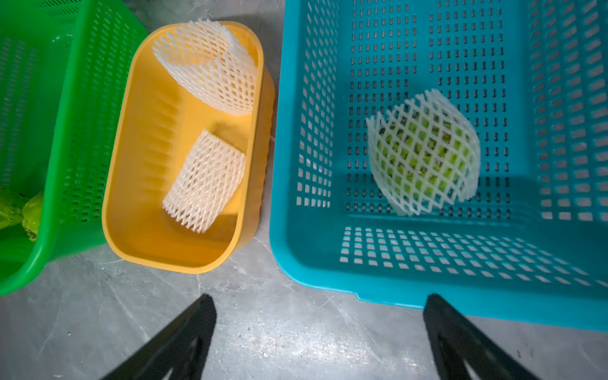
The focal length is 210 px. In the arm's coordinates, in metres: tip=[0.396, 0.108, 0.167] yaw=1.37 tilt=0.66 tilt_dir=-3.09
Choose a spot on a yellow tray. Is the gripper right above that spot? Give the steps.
Yellow tray: at (165, 117)
Going straight down, the gripper lands at: (328, 279)
Offset right in the picture ≈ -0.226 m
Offset up in the picture ≈ 0.161 m
Picture right, in the arm's axes = (cos(yaw), sin(yaw)) = (cos(1.37), sin(1.37)) = (0.199, 0.980)
Picture up, in the arm's axes = (-sin(yaw), cos(yaw)) = (-0.980, 0.199)
Move = offset right × picture right + offset up × picture up = -0.226 × (0.199, 0.980) + 0.161 × (-0.980, 0.199) = (-0.203, -0.189) m
Target = tip + move = (0.396, 0.108) + (-0.203, -0.189) = (0.193, -0.081) m
Length of the move = √((-0.203)² + (-0.189)²) = 0.277 m
Lined up (within 0.02 m)? 0.277 ≥ 0.02, so no
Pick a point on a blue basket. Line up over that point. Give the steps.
Blue basket: at (509, 252)
Going straight down, the gripper lands at: (328, 279)
Offset right in the picture ≈ 0.139 m
Offset up in the picture ≈ 0.015 m
Picture right, in the arm's axes = (cos(yaw), sin(yaw)) = (cos(1.37), sin(1.37)) = (0.199, 0.980)
Picture up, in the arm's axes = (-sin(yaw), cos(yaw)) = (-0.980, 0.199)
Move = offset right × picture right + offset up × picture up = 0.139 × (0.199, 0.980) + 0.015 × (-0.980, 0.199) = (0.013, 0.139) m
Target = tip + move = (0.396, 0.108) + (0.013, 0.139) = (0.409, 0.247) m
Length of the move = √(0.013² + 0.139²) = 0.140 m
Already lined up (within 0.02 m)? 0.140 ≥ 0.02, so no
